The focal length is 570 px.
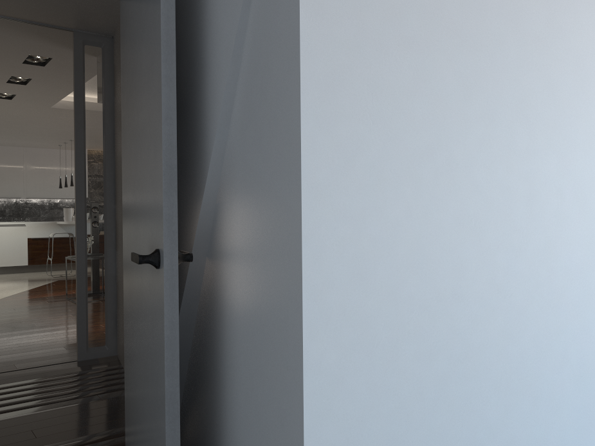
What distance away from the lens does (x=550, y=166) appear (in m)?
1.50

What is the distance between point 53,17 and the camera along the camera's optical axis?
423 centimetres

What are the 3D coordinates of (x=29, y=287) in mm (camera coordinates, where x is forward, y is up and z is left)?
(9374, -1001, 4122)

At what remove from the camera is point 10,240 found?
11675 mm

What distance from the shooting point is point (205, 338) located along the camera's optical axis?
199 cm

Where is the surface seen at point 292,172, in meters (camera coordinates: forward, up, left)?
(1.24, 0.11, 0.01)

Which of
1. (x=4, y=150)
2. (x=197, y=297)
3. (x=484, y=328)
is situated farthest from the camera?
(x=4, y=150)

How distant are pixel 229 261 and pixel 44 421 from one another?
83.4 inches

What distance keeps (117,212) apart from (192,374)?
8.51ft

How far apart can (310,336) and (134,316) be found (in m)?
1.23

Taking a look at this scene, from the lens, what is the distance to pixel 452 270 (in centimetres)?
136

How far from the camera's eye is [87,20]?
168 inches

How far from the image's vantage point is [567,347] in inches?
60.2

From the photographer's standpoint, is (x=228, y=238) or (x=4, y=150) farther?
(x=4, y=150)

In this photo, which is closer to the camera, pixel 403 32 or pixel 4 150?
pixel 403 32

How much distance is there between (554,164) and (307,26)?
2.62ft

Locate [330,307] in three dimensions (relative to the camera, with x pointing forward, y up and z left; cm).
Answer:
(122, -18, -7)

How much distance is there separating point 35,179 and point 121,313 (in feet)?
29.5

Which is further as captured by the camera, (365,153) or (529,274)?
(529,274)

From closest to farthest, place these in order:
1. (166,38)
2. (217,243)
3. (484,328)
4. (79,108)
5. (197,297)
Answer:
1. (484,328)
2. (166,38)
3. (217,243)
4. (197,297)
5. (79,108)

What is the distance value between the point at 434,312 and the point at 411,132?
433 mm

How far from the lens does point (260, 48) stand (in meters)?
1.42

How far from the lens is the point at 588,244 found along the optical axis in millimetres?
1564
